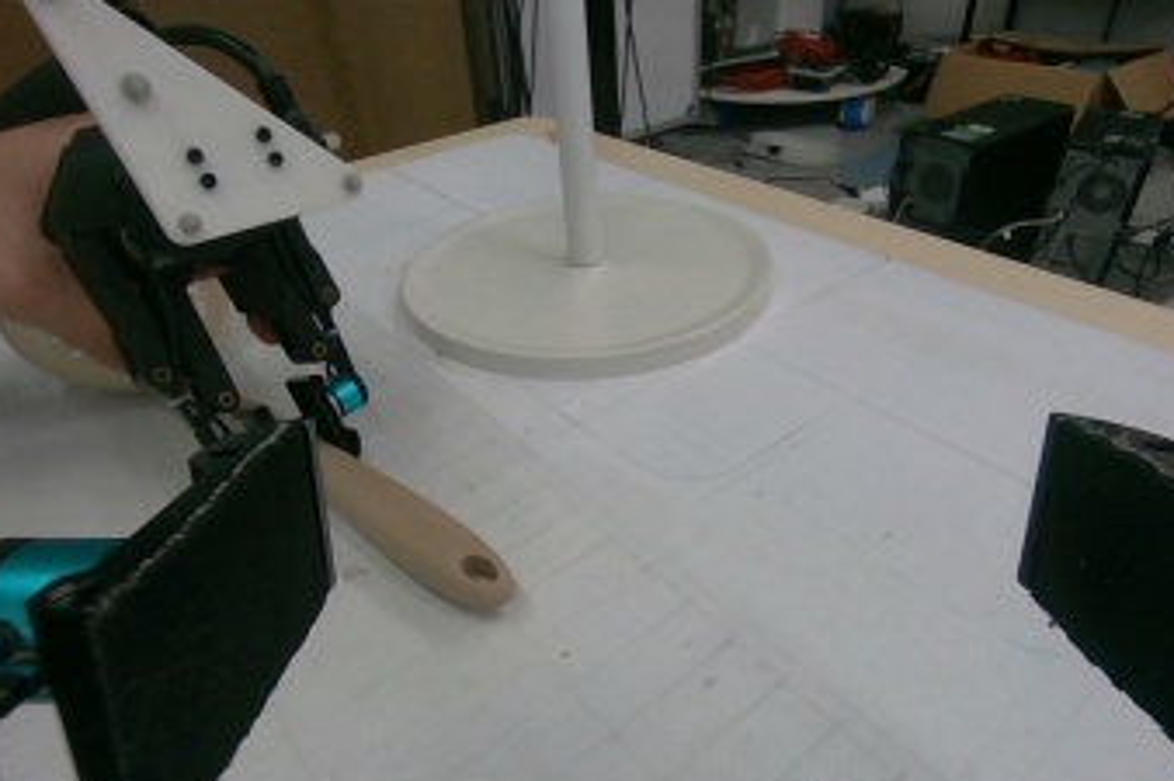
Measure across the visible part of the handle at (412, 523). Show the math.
Actual span ≈ 2.3 cm
Edges: (390, 558), (428, 500)
Span in pixels = √((428 - 390)² + (558 - 500)²) = 69 px
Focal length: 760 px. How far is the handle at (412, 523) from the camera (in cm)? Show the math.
Depth = focal length · actual span / span in pixels = 760 · 2.3 / 69 = 25.3 cm
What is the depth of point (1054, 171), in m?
1.706
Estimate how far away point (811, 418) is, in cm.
31.9
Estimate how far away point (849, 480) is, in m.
0.284
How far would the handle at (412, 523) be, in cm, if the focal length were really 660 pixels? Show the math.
Depth = focal length · actual span / span in pixels = 660 · 2.3 / 69 = 22.0 cm
